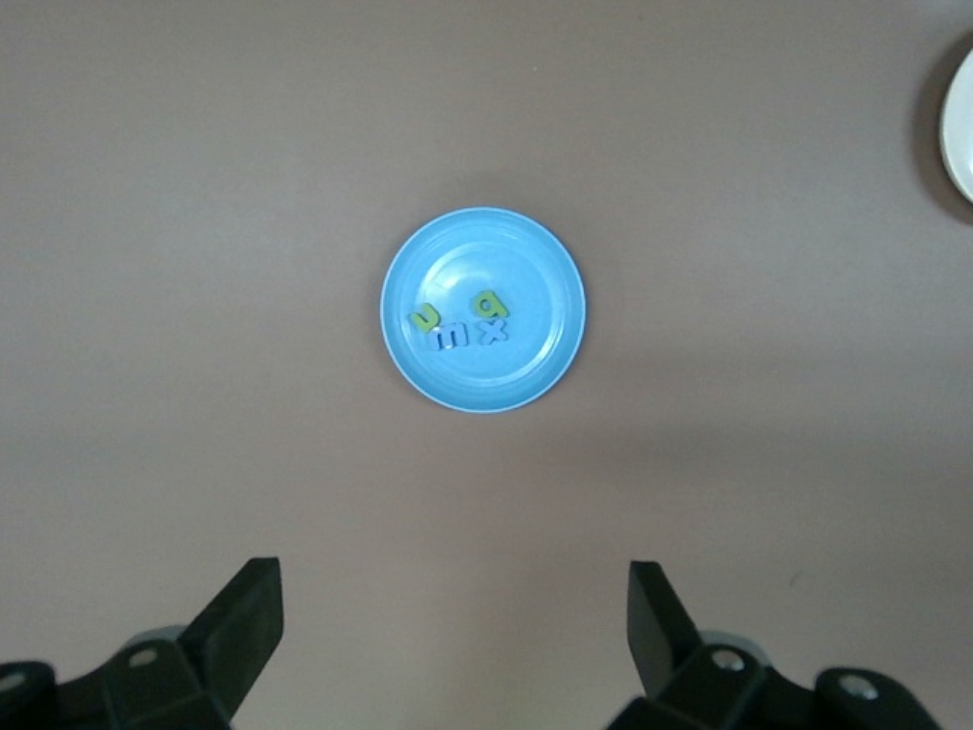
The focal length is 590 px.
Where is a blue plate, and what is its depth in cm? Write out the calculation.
Position in the image: (481, 292)
Edges: (380, 311), (584, 311)
Span in pixels = 584 - 380 = 204 px
True span: about 19.9 cm
Depth = focal length * true span / span in pixels = 590 * 19.9 / 204 = 57.6 cm
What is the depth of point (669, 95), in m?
0.571
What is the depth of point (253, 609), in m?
0.133
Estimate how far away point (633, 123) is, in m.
0.575
